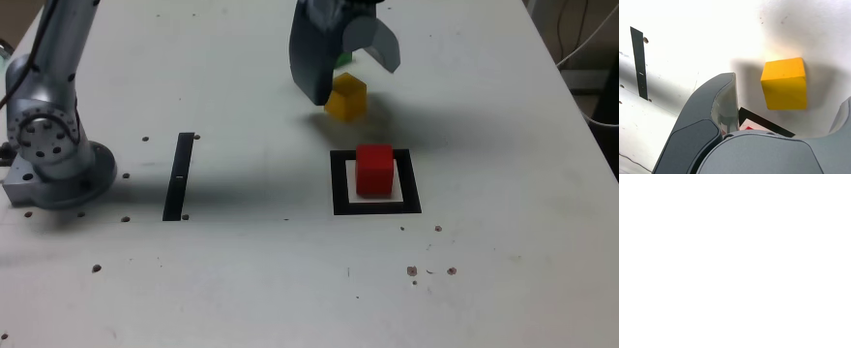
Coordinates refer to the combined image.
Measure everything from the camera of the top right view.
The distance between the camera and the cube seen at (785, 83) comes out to 13.2 centimetres.
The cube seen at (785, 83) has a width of 4.0 centimetres.
